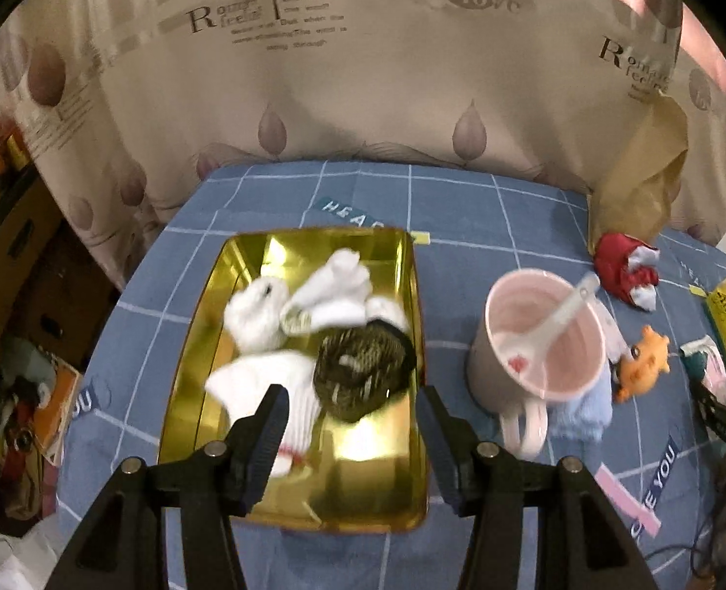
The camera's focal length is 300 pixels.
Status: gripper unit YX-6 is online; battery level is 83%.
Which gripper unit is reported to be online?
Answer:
The gripper unit reported to be online is YX-6.
Which has the larger depth value, pixel column 107, row 263 or the point near column 362, row 369?
Answer:
pixel column 107, row 263
Distance of the pink mug near column 490, row 380 relative to the white spoon near column 567, row 311 (cm)?
Answer:
roughly 8.0 centimeters
Quick check: how far is the gold tray near column 371, row 447 from the point near column 362, row 369 (cm)?
Answer:
roughly 5.9 centimeters
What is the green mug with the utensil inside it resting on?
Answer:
The mug is pink, and it rests on a blue cloth.
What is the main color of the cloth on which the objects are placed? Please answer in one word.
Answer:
Blue
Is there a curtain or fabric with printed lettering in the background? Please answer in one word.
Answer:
Yes
